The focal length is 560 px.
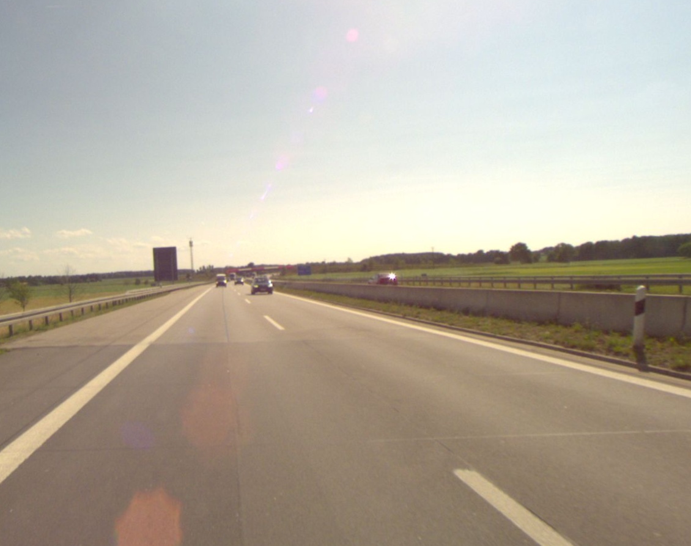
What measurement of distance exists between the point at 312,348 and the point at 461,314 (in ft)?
24.9

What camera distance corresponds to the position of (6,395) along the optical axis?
285 inches

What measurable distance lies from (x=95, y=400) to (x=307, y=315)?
16.4 m

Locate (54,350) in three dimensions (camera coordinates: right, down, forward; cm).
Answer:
(-702, 186, 1215)

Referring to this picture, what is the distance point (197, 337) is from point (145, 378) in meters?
6.41

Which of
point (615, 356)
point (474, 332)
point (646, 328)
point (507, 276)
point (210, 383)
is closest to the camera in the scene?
point (210, 383)

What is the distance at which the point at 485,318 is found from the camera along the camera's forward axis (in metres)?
17.5

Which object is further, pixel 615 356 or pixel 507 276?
pixel 507 276

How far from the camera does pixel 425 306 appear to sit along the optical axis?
22.5 metres

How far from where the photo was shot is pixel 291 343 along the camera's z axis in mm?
13605

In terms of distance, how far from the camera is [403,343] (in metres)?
13.5

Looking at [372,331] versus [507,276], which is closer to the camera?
[372,331]

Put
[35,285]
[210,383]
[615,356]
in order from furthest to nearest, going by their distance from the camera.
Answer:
[35,285], [615,356], [210,383]

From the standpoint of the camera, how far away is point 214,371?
9.48 m

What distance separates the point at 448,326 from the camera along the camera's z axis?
56.0 feet

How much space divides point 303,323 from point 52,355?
30.5 feet

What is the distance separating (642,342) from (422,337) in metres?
4.72

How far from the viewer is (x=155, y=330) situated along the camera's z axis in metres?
17.1

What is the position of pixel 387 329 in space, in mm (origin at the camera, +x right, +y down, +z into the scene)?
(1017, 1659, 16842)

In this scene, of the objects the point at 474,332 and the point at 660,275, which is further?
the point at 660,275

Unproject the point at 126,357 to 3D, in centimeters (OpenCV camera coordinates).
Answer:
(-462, 177, 1094)

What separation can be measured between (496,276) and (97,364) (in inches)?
1575

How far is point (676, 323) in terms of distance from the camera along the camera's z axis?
11.1 metres
